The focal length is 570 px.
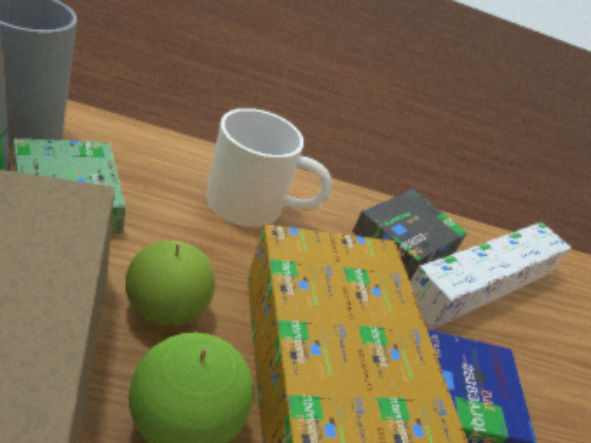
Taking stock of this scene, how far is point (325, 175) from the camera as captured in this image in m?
0.494

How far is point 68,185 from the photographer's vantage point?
363mm

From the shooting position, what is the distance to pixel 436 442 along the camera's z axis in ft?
1.038

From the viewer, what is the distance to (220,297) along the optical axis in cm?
43.8

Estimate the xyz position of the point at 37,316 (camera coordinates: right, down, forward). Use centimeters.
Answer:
(-12.6, 4.7, 28.5)

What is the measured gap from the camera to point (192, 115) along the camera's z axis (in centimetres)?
220.2

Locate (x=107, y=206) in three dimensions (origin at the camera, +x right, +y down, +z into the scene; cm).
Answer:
(-11.5, -0.8, 35.8)

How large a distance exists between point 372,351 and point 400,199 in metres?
0.238

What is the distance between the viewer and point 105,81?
2214 millimetres

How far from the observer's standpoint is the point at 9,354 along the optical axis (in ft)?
0.871

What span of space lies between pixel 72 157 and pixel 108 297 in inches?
5.08

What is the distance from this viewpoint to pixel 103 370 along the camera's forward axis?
0.365 metres

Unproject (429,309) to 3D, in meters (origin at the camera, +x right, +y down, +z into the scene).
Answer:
(0.114, 0.075, 0.471)

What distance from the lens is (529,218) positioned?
7.661ft

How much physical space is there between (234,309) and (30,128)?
23.2 cm
